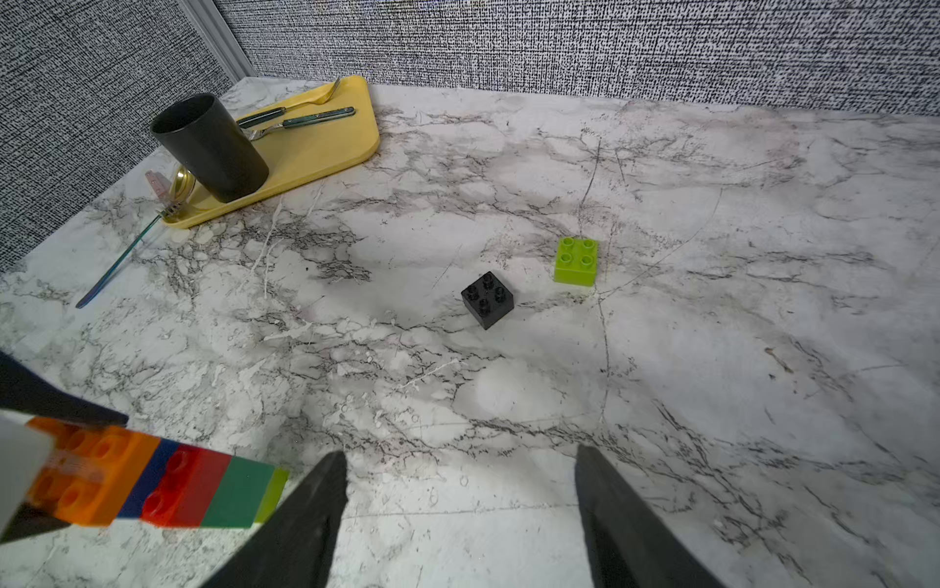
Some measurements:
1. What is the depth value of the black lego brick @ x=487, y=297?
around 27.5cm
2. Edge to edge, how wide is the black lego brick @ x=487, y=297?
around 3.4cm
